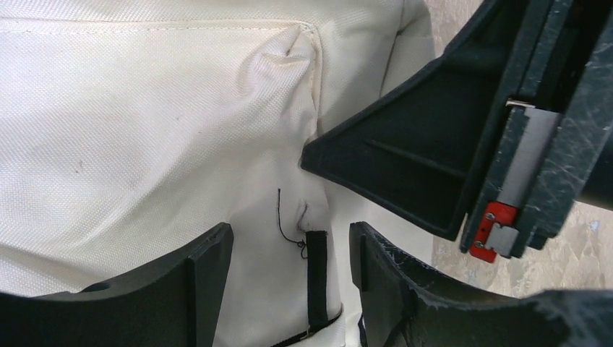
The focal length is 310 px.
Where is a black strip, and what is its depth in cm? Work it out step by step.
Position in the image: (316, 236)
Opposite edges: (316, 231), (318, 329)
Apparent span = sqrt((318 - 316)**2 + (329 - 231)**2) = 98 px
Actual span ~ 5.8 cm
Distance = focal length * actual span / apparent span = 310 * 5.8 / 98 = 18.3 cm
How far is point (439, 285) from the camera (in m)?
0.08
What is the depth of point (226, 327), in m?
0.16
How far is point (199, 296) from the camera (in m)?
0.10
